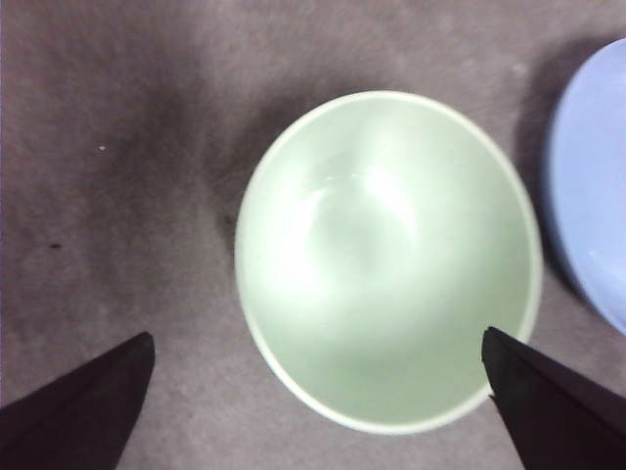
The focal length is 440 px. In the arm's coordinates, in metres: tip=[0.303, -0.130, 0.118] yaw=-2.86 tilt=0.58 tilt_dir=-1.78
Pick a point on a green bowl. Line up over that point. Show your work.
Green bowl: at (387, 239)
Spot straight below the gripper: (275, 328)
Offset right in the picture ≈ 0.067 m
Offset up in the picture ≈ 0.044 m
Picture right, in the arm's axes = (cos(yaw), sin(yaw)) = (cos(-2.86), sin(-2.86)) = (-0.961, -0.278)
Picture up, in the arm's axes = (-sin(yaw), cos(yaw)) = (0.278, -0.961)
Move = offset right × picture right + offset up × picture up = 0.067 × (-0.961, -0.278) + 0.044 × (0.278, -0.961) = (-0.052, -0.061) m
Goal = tip + move = (0.303, -0.130) + (-0.052, -0.061) = (0.251, -0.191) m
Length of the move = √((-0.052)² + (-0.061)²) = 0.080 m
Lined up already (within 0.02 m)? 0.080 ≥ 0.02, so no
